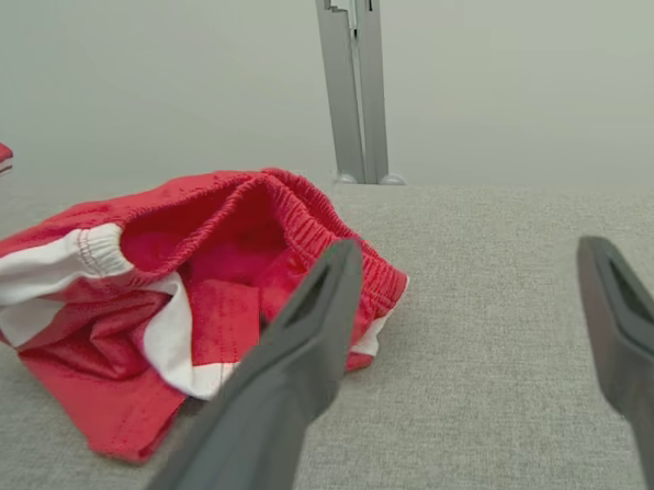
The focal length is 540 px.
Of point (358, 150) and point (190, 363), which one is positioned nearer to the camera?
point (190, 363)

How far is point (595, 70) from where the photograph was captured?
623 millimetres

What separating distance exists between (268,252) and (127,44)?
59.4 centimetres

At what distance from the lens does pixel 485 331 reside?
28.4cm

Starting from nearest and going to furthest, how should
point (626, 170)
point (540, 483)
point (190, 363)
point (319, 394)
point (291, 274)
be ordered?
point (319, 394) < point (540, 483) < point (190, 363) < point (291, 274) < point (626, 170)

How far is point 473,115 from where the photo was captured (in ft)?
2.297

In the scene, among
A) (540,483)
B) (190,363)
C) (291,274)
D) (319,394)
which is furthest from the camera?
(291,274)

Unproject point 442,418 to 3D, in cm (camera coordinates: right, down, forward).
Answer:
(5.3, 7.9, 24.4)

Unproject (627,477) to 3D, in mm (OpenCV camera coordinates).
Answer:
(121, 96, 204)

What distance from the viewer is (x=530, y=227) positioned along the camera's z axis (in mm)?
376

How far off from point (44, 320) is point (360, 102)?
546 mm

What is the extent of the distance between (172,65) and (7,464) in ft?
2.033

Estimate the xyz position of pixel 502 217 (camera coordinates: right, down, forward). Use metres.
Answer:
(0.132, -0.020, 0.393)

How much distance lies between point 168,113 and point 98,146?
5.28 inches

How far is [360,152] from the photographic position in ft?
2.550

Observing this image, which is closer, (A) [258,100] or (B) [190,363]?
(B) [190,363]

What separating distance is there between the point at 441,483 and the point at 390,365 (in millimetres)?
68

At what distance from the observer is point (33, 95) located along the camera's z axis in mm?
863

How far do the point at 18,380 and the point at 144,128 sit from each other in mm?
598

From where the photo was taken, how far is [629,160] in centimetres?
66.9

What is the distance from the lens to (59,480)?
0.252 metres

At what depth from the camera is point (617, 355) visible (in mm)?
77

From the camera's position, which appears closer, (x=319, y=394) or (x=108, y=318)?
(x=319, y=394)
